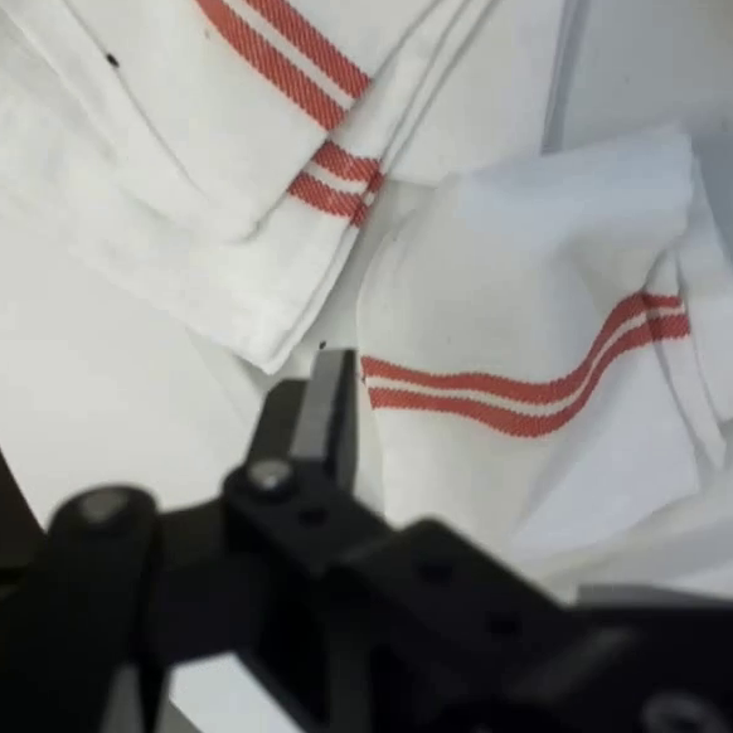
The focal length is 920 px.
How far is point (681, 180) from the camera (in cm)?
32.1
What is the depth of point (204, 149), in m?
0.33
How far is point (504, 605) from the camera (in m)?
0.09
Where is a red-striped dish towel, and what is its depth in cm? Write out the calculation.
Position in the image: (607, 397)
Endpoints: (512, 163), (606, 537)
Size in the image = √((606 - 512)² + (537 - 163)²) = 386 px
Actual size ≈ 15.3 cm
Depth = focal length × actual size / size in the image = 920 × 15.3 / 386 = 36.5 cm
